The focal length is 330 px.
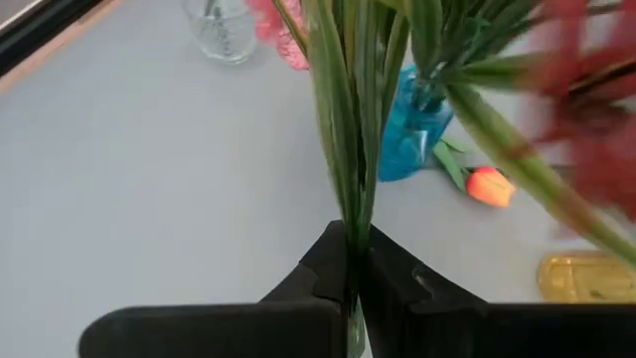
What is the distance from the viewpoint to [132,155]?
314mm

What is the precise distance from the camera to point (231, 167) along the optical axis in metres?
0.325

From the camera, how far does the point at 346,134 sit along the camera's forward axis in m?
0.091

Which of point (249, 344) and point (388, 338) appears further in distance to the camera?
point (388, 338)

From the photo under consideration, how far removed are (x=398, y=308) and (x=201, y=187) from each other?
0.931 ft

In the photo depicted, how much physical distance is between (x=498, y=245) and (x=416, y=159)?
168 millimetres

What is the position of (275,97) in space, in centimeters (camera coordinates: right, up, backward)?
(-4.6, 8.8, -35.3)

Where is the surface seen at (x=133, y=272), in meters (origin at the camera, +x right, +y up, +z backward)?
(-0.162, -0.082, -0.285)

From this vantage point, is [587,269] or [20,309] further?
[587,269]

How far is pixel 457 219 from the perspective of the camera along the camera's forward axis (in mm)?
342

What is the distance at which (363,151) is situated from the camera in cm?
9.2

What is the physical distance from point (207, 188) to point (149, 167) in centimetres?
5.9

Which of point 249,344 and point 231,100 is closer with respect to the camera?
point 249,344

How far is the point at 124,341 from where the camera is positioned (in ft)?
0.120

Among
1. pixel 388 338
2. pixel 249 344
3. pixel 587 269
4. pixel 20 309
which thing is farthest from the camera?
pixel 587 269

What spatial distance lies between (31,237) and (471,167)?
1.403ft

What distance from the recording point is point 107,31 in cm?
34.8

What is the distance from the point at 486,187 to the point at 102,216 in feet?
1.206

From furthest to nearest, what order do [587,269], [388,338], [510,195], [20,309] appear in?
[510,195] > [587,269] > [20,309] > [388,338]

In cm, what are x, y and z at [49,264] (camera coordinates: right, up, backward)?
(-22.8, -7.3, -27.7)

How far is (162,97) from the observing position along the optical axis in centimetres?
33.5

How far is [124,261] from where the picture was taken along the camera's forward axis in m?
0.286

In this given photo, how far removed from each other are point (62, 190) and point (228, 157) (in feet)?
0.490
